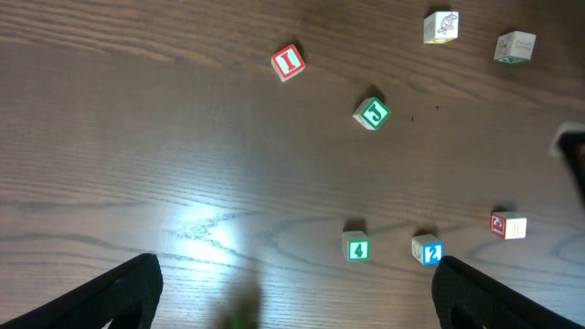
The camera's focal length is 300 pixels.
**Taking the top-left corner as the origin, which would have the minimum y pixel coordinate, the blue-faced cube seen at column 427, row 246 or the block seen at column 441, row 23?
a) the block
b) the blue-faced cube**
a

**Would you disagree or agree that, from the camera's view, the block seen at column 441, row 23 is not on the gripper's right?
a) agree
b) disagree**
b

